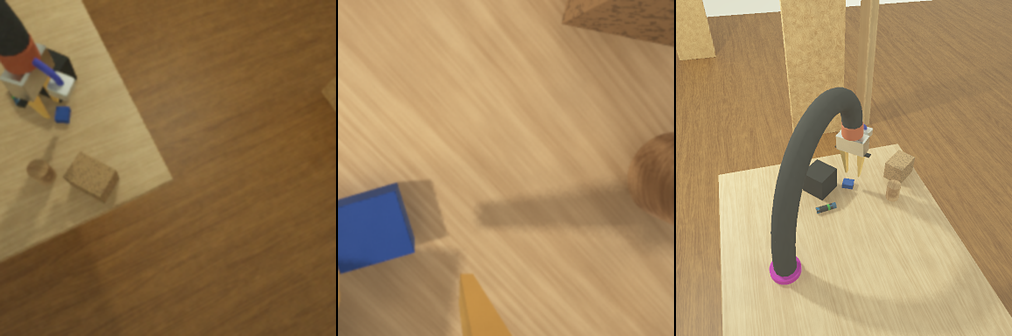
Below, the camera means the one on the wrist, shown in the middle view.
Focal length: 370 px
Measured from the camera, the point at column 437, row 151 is 19.0 centimetres away.
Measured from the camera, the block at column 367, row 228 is 16.9 centimetres away.
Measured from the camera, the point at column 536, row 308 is 22.0 centimetres away.
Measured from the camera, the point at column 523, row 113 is 19.7 centimetres away.
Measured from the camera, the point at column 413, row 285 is 20.0 centimetres away.
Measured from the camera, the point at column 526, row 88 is 19.5 centimetres away.
